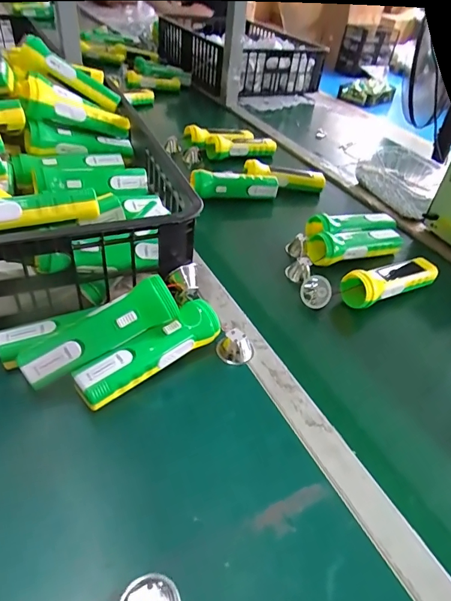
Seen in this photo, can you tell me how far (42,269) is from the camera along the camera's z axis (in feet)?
1.483

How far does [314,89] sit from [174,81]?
50.4 cm

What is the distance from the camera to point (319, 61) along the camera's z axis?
146.3 centimetres

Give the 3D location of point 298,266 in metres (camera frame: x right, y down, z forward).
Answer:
(0.111, -0.052, 0.641)

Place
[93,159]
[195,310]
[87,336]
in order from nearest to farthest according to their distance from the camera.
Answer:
1. [87,336]
2. [195,310]
3. [93,159]

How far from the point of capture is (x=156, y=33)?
189.7cm

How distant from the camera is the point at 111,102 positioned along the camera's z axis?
0.738m

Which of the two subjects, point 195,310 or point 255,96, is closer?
point 195,310

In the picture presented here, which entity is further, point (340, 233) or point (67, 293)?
point (340, 233)

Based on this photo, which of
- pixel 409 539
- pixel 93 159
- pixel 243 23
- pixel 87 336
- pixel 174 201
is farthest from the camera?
pixel 243 23

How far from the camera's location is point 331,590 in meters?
0.320

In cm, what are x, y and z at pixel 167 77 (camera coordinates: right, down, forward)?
(-19.1, -72.7, 137.8)

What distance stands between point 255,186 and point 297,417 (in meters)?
0.519

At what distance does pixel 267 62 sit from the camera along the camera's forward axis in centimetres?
137.6

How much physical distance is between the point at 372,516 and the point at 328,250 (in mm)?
385

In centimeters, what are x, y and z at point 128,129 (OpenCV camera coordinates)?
(-17.0, -30.0, 74.3)

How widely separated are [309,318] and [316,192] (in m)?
0.368

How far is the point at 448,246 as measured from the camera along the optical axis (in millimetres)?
749

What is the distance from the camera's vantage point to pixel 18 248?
1.351 feet

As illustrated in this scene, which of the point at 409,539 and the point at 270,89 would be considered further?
the point at 270,89

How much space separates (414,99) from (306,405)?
55.56 inches

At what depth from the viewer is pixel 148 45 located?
2002 mm

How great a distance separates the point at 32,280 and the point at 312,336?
1.289 feet
